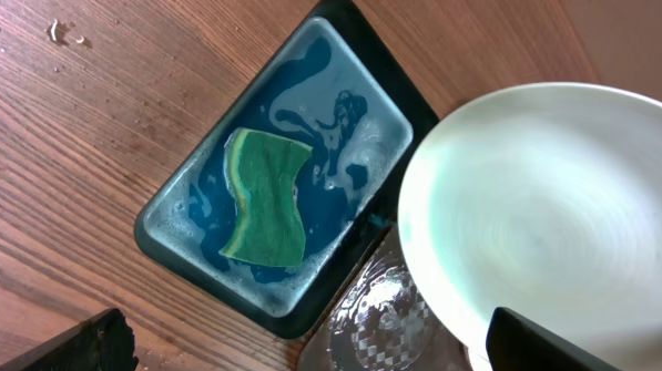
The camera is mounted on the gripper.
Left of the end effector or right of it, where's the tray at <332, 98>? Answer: Right.
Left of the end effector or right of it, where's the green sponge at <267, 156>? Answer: Left.
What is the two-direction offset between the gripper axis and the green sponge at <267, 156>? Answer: 37 mm left, 37 mm down.
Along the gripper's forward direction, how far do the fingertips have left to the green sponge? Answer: Roughly 240 mm.
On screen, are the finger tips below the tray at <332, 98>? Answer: Yes.
